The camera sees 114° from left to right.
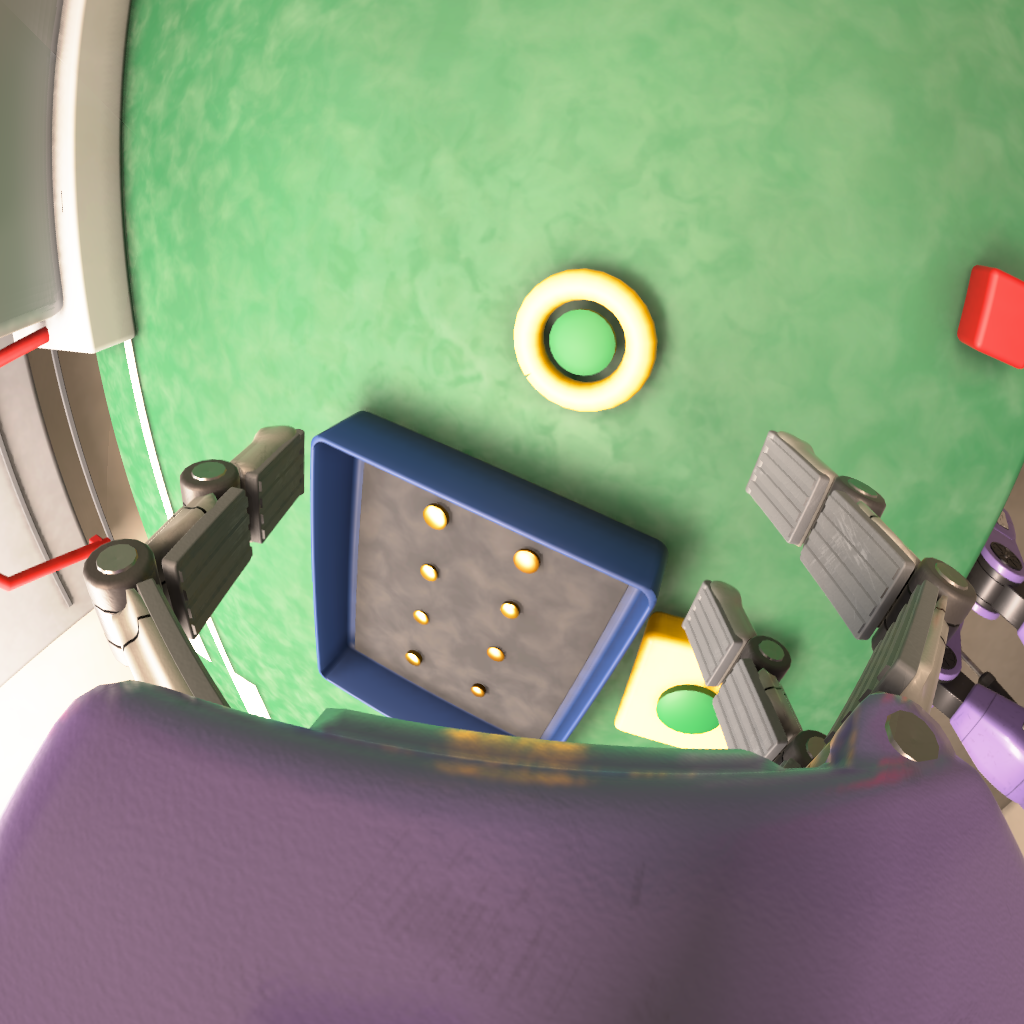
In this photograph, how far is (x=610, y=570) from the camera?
396 mm

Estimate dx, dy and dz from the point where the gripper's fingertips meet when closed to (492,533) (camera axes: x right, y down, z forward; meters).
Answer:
(-0.022, 0.025, 0.363)

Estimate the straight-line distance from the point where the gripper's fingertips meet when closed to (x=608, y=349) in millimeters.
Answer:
258

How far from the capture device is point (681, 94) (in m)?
0.263

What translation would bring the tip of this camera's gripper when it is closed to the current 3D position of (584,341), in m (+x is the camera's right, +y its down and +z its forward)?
(0.051, -0.124, 0.222)

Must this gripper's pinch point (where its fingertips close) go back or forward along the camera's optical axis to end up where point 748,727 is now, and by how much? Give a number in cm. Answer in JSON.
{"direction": "back", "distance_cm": 3.0}

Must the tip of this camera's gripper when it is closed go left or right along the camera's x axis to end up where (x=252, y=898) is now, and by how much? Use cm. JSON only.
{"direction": "left", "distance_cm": 1.7}

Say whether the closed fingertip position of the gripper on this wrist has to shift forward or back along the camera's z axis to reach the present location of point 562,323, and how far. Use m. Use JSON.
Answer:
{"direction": "forward", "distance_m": 0.223}

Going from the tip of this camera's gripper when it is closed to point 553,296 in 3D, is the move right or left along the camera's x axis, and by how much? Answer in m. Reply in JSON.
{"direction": "right", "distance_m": 0.028}

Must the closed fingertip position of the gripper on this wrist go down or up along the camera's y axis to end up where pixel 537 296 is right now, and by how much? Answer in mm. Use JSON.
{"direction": "up", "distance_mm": 157}

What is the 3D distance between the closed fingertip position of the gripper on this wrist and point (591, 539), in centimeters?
28.2

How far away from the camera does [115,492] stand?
4.773ft

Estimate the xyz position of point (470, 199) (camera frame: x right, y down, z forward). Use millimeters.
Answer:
(-33, -251, 362)

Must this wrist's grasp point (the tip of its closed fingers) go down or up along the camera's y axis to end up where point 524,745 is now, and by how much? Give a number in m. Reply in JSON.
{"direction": "down", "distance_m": 0.024}

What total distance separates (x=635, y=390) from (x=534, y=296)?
0.340 ft

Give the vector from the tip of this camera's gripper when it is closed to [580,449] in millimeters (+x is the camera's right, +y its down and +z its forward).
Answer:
(56, -50, 291)

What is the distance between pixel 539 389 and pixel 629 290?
0.107 meters

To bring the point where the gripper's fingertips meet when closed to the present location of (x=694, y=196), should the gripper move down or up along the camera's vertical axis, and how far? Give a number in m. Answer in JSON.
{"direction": "up", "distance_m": 0.218}

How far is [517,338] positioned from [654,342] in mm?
106

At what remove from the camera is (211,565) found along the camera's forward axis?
9.2 cm
